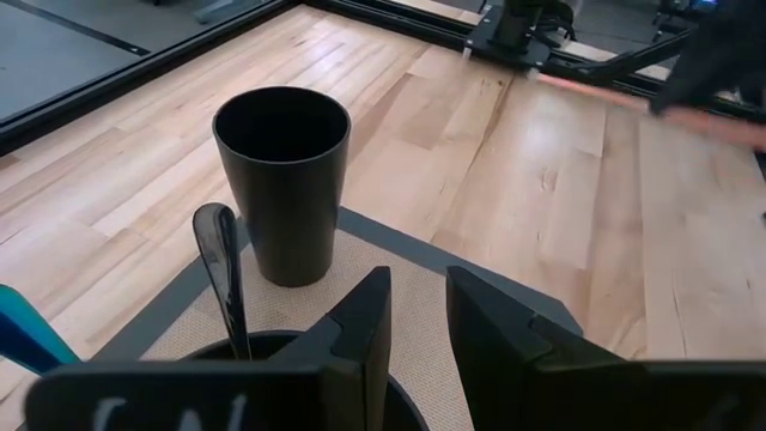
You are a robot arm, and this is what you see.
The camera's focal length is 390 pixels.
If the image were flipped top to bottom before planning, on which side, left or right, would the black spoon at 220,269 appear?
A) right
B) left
B
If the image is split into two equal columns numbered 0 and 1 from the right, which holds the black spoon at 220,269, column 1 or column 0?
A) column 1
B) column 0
A
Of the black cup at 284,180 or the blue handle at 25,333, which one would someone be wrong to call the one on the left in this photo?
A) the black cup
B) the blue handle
A
